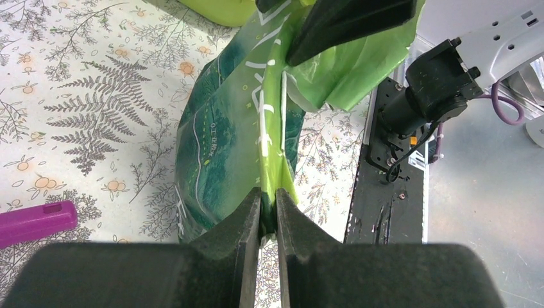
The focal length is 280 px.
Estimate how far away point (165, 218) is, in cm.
28.7
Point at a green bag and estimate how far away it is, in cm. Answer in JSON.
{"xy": [242, 78], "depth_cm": 18.9}
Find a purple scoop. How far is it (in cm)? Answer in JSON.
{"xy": [29, 224], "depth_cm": 22.1}
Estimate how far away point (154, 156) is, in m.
0.309
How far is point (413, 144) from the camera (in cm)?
47.1
